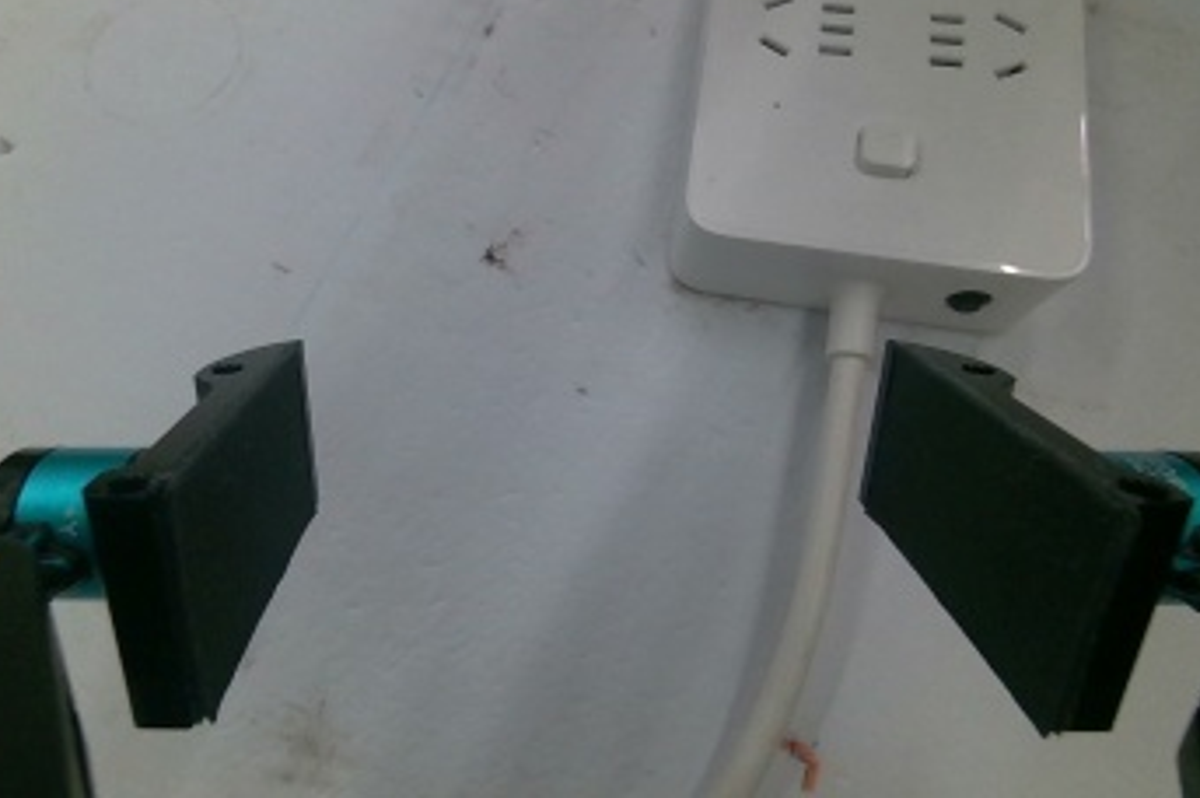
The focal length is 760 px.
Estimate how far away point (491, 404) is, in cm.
18.9
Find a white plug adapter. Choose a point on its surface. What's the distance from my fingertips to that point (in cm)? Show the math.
Where the fingertips would meet: pixel (586, 428), depth ≈ 11.4 cm
White plug adapter: pixel (890, 145), depth ≈ 16.8 cm
Ahead = object depth - fingertip depth = 16.8 - 11.4 = 5.4 cm
Right of the fingertips ≈ 7.3 cm
Down from the fingertips ≈ -5.9 cm
Distance = √(ahead² + right² + down²) = √(5.4² + 7.3² + (-5.9)²) = 10.8 cm
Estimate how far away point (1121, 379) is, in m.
0.180
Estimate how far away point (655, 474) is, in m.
0.181
